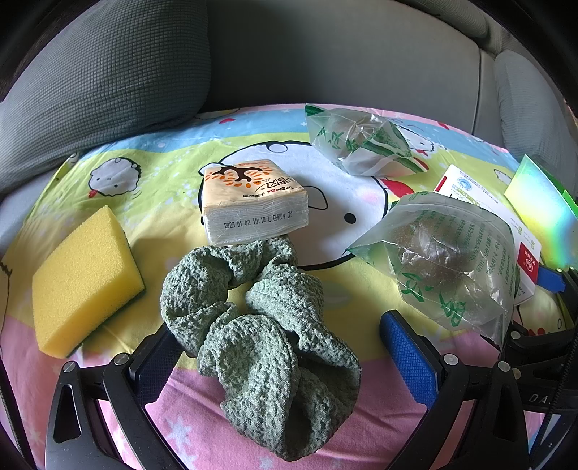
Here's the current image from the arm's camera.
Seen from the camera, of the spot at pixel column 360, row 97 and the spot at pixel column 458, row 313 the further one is the spot at pixel column 360, row 97.
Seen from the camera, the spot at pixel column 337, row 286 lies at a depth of 11.8 centimeters.
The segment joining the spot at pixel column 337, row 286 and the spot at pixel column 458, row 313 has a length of 6.8 centimeters.
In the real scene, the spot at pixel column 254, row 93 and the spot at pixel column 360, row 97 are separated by 23.1 centimeters, point to point.
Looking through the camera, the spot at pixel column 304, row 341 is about 7.4 centimeters away.
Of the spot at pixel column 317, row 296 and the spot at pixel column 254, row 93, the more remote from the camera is the spot at pixel column 254, row 93.
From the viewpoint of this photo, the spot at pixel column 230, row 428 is 7.1 centimeters away.
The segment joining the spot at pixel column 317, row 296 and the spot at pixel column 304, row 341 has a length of 2.3 centimeters.
